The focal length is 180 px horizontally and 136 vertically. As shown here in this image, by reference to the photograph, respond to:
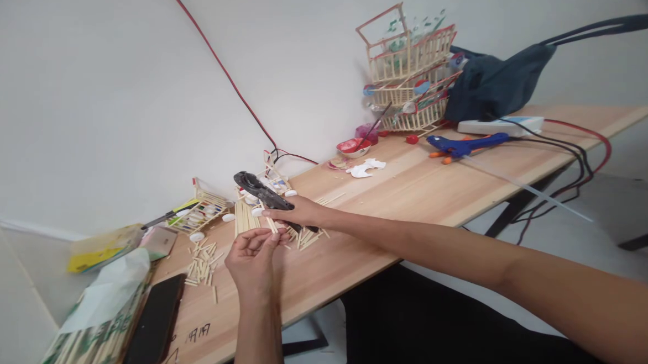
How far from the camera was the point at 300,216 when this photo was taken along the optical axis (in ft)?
0.91

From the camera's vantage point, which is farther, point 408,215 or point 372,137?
point 372,137

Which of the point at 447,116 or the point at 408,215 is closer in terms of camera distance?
the point at 408,215

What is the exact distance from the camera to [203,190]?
43.6 centimetres

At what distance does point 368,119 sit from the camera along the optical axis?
0.55 meters

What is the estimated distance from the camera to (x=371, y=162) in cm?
47.1

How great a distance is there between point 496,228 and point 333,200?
0.63 m

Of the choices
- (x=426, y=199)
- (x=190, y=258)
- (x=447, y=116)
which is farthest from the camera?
(x=447, y=116)

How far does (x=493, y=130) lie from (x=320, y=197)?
42.3 centimetres

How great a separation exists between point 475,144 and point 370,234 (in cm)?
33.8

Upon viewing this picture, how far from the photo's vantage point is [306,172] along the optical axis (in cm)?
55.8

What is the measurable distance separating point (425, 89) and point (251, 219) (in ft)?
1.79

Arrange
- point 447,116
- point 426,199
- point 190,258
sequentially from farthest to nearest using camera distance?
point 447,116
point 190,258
point 426,199

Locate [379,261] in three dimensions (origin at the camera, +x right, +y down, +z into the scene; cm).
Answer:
(8.6, 16.6, 28.0)

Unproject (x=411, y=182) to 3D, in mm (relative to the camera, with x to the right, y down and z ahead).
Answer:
(186, 2, 397)

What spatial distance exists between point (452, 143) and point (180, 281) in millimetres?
699

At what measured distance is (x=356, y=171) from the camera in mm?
460

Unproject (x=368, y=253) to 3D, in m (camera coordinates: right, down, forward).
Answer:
(0.072, 0.157, 0.294)

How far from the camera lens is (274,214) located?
0.29 m

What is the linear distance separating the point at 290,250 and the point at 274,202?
0.461ft

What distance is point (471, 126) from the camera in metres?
0.45

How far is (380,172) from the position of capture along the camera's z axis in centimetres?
44.8
